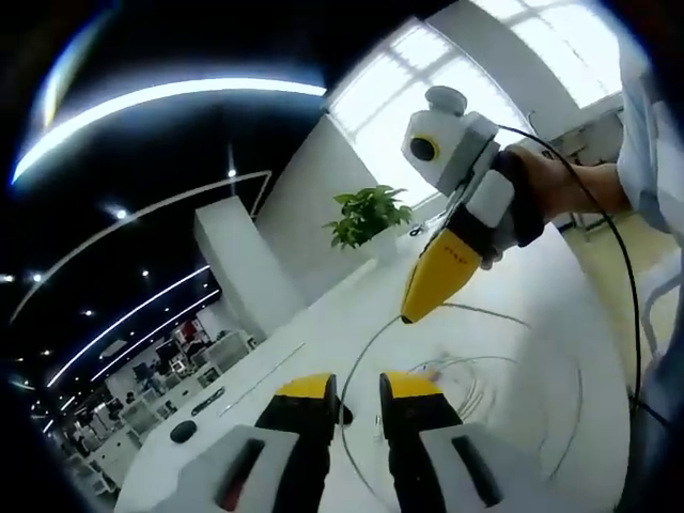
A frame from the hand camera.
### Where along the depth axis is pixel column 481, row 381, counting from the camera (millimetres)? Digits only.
134

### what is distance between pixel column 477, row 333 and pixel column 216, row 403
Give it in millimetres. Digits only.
651

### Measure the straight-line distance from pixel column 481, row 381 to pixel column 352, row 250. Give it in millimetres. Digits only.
2916

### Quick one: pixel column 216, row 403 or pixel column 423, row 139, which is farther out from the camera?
pixel column 216, row 403

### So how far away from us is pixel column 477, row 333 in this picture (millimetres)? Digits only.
190

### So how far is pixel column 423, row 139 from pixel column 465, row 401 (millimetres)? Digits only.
195

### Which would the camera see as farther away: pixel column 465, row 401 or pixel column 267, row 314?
pixel column 267, row 314

